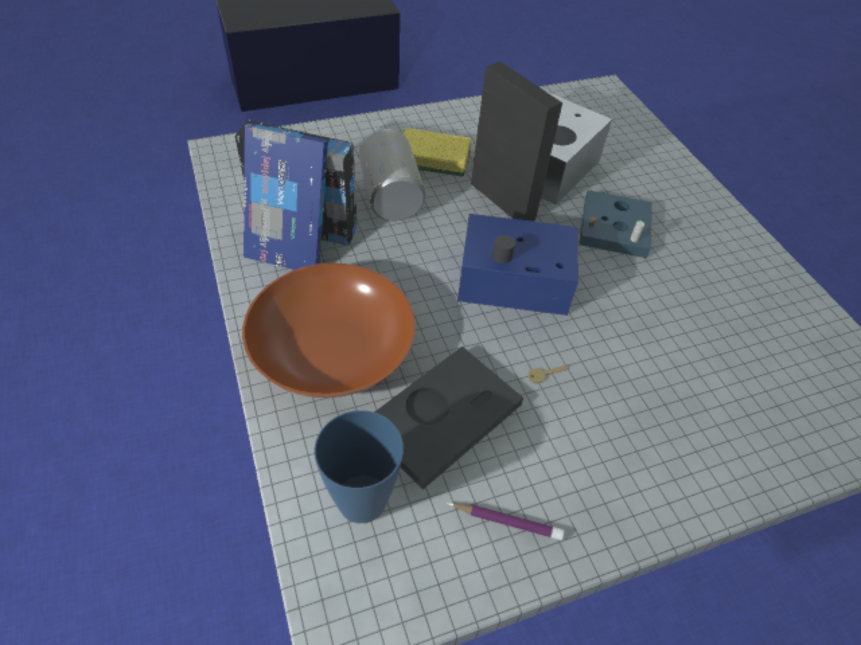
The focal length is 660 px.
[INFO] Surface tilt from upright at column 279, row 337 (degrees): 61
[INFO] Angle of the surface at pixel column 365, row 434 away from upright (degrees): 7
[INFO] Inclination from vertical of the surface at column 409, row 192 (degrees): 0
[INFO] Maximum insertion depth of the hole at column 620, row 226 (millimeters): 6
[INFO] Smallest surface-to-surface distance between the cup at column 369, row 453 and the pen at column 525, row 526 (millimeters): 56
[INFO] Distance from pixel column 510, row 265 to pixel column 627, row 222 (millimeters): 224
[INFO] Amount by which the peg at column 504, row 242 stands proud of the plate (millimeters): 23
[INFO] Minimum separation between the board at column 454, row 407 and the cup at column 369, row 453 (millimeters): 24
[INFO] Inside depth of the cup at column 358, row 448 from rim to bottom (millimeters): 97
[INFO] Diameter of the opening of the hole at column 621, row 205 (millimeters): 22
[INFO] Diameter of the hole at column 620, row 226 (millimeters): 21
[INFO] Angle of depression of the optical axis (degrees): 50
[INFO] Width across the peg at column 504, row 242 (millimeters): 24
